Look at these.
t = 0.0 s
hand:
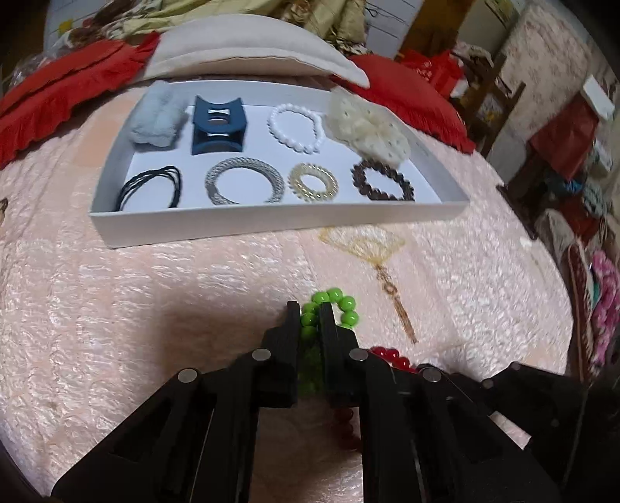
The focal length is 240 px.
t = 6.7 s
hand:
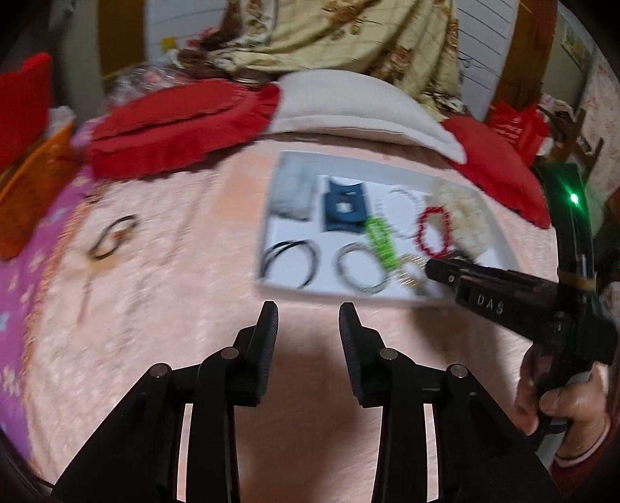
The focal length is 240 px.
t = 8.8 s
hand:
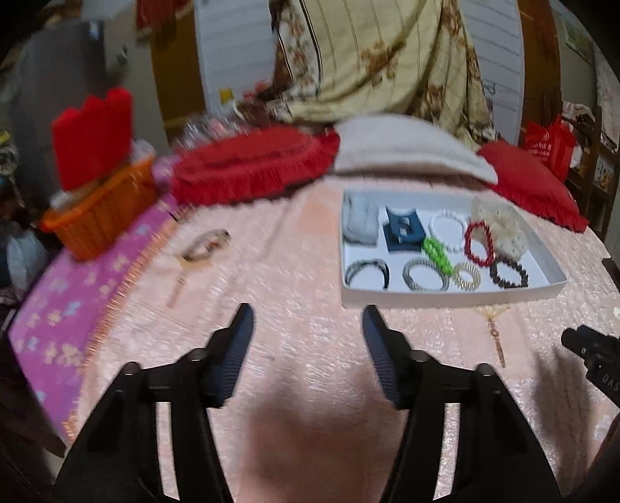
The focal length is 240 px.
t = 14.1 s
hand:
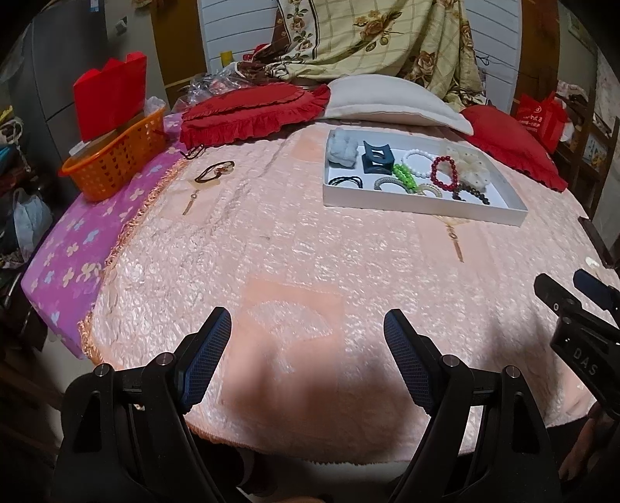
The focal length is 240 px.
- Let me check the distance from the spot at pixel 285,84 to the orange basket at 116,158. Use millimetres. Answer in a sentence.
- They're about 459 millimeters apart.
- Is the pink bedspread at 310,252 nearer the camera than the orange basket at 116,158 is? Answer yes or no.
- yes
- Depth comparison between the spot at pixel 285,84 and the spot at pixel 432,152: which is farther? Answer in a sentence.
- That would be the spot at pixel 285,84.
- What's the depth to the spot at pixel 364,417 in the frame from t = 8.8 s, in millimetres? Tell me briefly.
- About 151 millimeters from the camera.
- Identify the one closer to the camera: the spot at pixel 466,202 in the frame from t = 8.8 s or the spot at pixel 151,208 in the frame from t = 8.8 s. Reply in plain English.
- The spot at pixel 466,202 in the frame from t = 8.8 s, it seems.
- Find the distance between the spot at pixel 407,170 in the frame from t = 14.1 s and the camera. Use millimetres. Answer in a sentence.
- I'd say 353 millimeters.
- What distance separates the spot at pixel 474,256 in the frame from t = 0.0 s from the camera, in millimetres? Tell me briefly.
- Close to 218 millimeters.
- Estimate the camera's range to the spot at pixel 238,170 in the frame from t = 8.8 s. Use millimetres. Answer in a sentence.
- The spot at pixel 238,170 in the frame from t = 8.8 s sits about 402 millimeters away.
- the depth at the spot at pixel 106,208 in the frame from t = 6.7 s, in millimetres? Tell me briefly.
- About 251 millimeters.
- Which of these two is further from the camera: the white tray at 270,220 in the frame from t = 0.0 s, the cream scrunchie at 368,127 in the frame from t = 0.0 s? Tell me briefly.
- the cream scrunchie
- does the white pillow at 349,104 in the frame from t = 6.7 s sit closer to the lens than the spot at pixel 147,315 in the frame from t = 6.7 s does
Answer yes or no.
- no
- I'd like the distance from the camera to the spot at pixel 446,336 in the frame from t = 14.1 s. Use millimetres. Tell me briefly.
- 184 millimeters.
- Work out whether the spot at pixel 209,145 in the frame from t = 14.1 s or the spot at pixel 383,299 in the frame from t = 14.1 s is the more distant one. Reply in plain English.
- Looks like the spot at pixel 209,145 in the frame from t = 14.1 s.
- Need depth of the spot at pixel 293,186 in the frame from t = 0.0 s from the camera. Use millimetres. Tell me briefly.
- 181 millimeters.
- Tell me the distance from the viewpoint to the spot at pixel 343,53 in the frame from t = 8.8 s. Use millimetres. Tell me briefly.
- Depth: 731 millimeters.
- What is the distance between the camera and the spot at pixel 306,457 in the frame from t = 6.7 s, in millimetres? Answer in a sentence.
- I'd estimate 128 millimeters.
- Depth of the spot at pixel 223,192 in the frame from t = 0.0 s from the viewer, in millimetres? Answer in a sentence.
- That's 158 millimeters.
